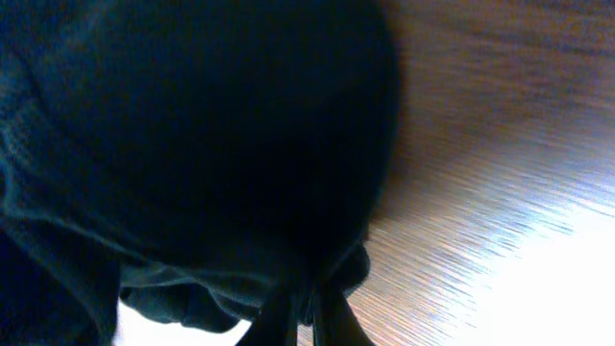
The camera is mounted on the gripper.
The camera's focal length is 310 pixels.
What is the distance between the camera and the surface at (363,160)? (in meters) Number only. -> 0.084
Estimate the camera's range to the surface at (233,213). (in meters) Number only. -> 0.110
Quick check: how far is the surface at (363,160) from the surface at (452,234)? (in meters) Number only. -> 0.031
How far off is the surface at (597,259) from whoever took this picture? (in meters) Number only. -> 0.066
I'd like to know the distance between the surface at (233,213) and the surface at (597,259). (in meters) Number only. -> 0.098
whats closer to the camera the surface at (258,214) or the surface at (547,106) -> surface at (547,106)
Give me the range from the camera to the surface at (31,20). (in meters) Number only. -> 0.119
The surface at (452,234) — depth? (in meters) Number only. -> 0.082
